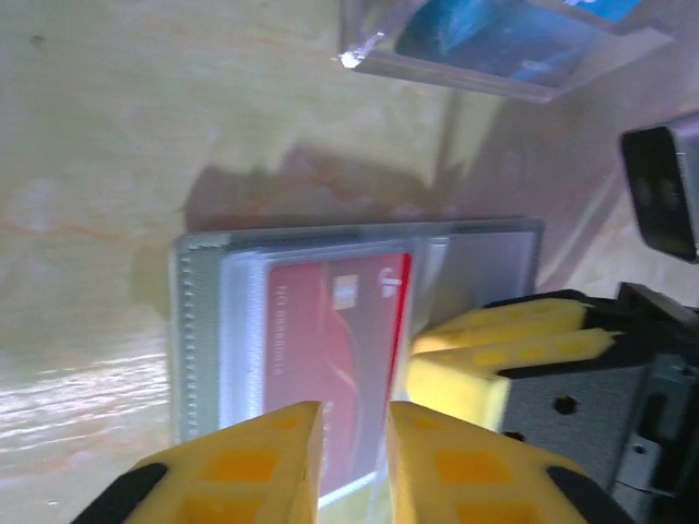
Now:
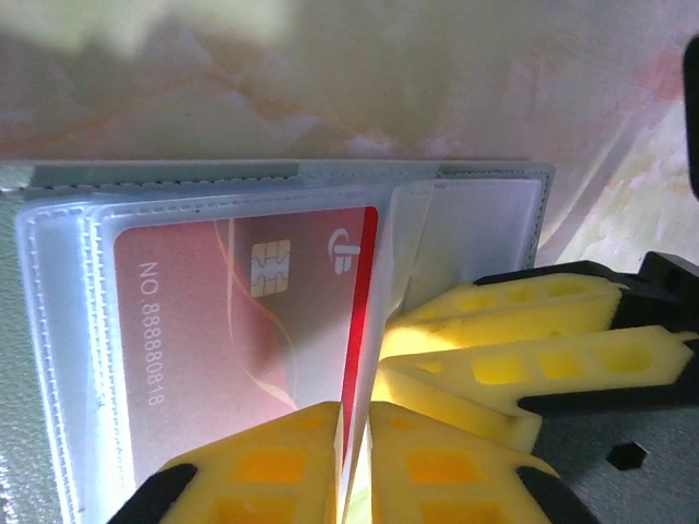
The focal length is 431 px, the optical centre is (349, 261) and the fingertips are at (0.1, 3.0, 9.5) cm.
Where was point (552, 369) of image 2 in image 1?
[523, 354]
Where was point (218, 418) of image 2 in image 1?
[311, 387]
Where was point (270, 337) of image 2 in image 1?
[343, 337]
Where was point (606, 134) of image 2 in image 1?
[591, 195]
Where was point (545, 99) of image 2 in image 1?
[534, 174]
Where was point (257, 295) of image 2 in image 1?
[337, 309]
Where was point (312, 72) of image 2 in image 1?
[369, 171]
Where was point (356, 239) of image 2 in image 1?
[397, 274]
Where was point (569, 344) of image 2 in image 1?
[539, 340]
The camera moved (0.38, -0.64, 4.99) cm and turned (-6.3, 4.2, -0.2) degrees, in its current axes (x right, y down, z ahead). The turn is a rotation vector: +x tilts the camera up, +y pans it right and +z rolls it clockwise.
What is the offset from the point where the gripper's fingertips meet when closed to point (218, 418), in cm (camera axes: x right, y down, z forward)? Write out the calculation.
Match in image 1: (311, 387)
Lens distortion: small
Corrected for the turn = (311, 387) rotated by (6.3, -4.2, 0.2) degrees = (280, 338)
Parallax in y = 338 - 418 = -80 px
Pixels from centre = 338 - 261 = 77 px
Depth = (focal length * move down - pixels from centre * move ahead) / parallax = (431 * (-0.64) - 77 * 4.99) / (-80) = (-275.84 - 384.23) / (-80) = -660.07 / (-80) = 8.3 cm
Right of the camera = (x - centre x) * depth / focal length = (218 - 349) * 8.3 / 431 = -2.5 cm
Down from the camera = (y - centre y) * depth / focal length = (418 - 261) * 8.3 / 431 = 3.0 cm
Offset = (right, down, depth) - fingertips = (-2.5, 3.0, 8.3) - (0.1, 3.0, 9.5) = (-2.6, 0.0, -1.2) cm
Between the fingers? maybe
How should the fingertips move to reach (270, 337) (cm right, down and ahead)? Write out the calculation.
Match in image 1: (343, 337)
Lens distortion: small
Corrected for the turn = (343, 337) rotated by (6.3, -4.2, 0.2) degrees = (311, 289)
Parallax in y = 289 - 337 = -48 px
Pixels from centre = 289 - 261 = 28 px
Depth = (focal length * move down - pixels from centre * move ahead) / parallax = (431 * (-0.64) - 28 * 4.99) / (-48) = (-275.84 - 139.72) / (-48) = -415.56 / (-48) = 8.7 cm
Right of the camera = (x - centre x) * depth / focal length = (270 - 349) * 8.7 / 431 = -1.6 cm
Down from the camera = (y - centre y) * depth / focal length = (337 - 261) * 8.7 / 431 = 1.5 cm
Offset = (right, down, depth) - fingertips = (-1.6, 1.5, 8.7) - (0.1, 3.0, 9.5) = (-1.7, -1.5, -0.8) cm
Between the fingers? maybe
